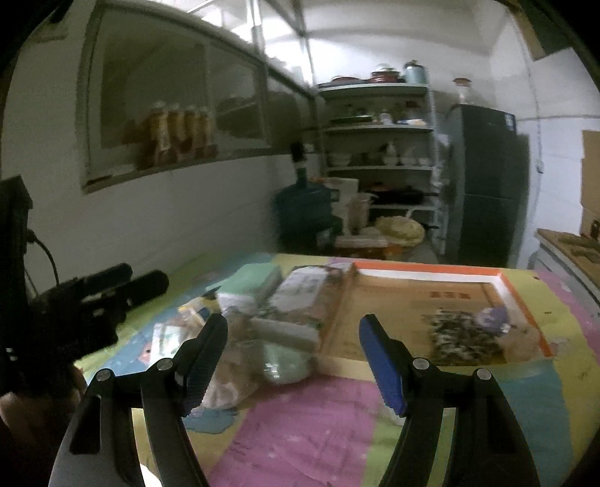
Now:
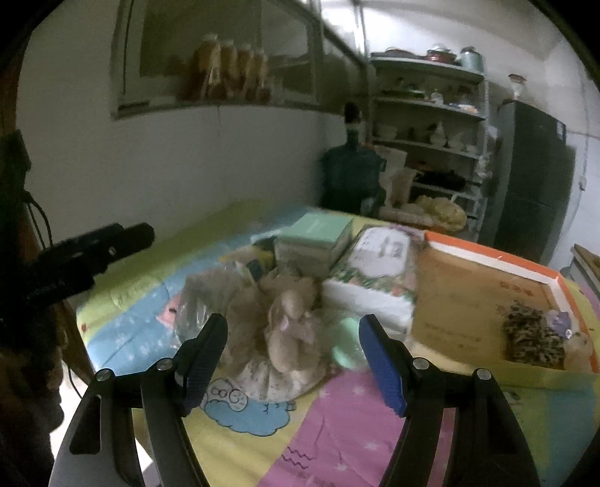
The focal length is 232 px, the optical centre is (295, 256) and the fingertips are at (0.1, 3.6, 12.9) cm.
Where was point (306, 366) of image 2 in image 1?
[238, 380]
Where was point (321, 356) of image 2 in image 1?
[251, 374]
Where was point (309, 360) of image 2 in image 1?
[242, 377]
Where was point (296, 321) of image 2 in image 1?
[229, 349]
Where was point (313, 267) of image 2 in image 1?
[246, 309]
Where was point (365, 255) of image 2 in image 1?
[284, 295]
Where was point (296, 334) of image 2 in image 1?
[228, 359]
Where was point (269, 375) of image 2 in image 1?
[217, 389]
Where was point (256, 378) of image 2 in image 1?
[209, 392]
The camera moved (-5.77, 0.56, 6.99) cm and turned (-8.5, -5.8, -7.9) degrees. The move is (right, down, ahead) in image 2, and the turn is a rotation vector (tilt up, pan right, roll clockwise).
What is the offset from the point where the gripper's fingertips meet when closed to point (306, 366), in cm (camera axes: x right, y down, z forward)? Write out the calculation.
Match in image 1: (238, 380)
Lens distortion: too large to triangulate
Depth by eye ~ 15.5 cm
Right of the camera ~ 0.8 cm
Down from the camera ~ 8.0 cm
From the fingertips = (right, down, depth) - fingertips = (0.8, 8.0, 15.5) - (0.1, 3.6, 12.9) = (0.7, 4.4, 2.6) cm
Between the fingers? no
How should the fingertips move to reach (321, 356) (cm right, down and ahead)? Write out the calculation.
Match in image 1: (251, 374)
Lens distortion: too large to triangulate
Depth by eye ~ 16.4 cm
Right of the camera ~ 2.0 cm
Down from the camera ~ 7.6 cm
From the fingertips = (right, down, depth) - fingertips = (2.0, 7.6, 16.4) - (0.1, 3.6, 12.9) = (1.9, 4.0, 3.5) cm
Between the fingers? no
